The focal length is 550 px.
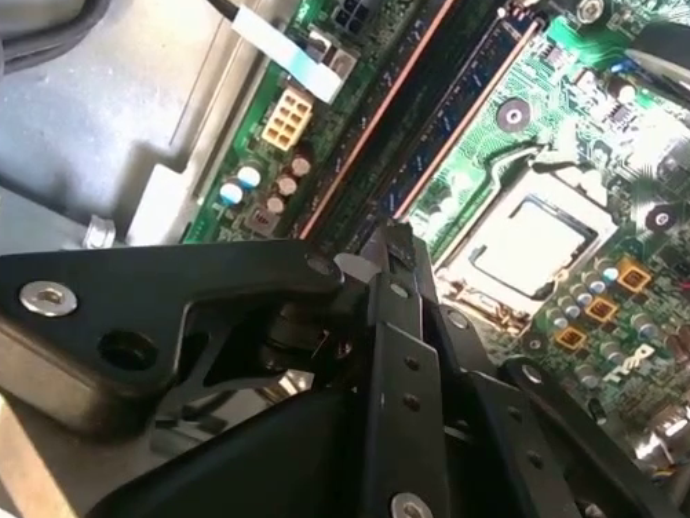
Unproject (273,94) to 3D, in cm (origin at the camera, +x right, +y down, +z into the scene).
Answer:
(-2.4, -5.6, 19.0)

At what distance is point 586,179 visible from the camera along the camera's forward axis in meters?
0.198

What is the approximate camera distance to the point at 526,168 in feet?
0.646

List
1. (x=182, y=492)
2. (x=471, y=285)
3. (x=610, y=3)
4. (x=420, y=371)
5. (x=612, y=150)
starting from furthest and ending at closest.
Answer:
(x=471, y=285) → (x=612, y=150) → (x=610, y=3) → (x=420, y=371) → (x=182, y=492)

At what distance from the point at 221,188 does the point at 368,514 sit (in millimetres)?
161

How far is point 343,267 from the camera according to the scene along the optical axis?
12.4 centimetres

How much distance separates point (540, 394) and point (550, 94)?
118mm

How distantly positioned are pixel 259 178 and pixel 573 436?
0.143 metres

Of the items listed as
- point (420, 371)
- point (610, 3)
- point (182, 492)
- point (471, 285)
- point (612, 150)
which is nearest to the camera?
point (182, 492)

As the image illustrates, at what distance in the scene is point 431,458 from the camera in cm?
7.2

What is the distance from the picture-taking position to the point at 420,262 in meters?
0.143

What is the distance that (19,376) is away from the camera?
0.219 feet

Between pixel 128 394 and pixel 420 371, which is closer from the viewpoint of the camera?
pixel 128 394

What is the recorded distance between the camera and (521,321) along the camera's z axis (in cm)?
23.3

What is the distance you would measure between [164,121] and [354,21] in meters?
0.089

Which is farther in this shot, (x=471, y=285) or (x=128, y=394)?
(x=471, y=285)

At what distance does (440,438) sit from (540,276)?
15.7 centimetres

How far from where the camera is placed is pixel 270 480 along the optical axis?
0.220 feet

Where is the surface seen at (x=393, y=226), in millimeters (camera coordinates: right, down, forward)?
(14, -9, 155)

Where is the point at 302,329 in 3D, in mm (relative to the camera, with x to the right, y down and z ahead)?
(-8, 14, 109)

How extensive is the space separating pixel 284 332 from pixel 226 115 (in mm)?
125

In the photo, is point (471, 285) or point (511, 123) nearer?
point (511, 123)

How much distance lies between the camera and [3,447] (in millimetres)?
68
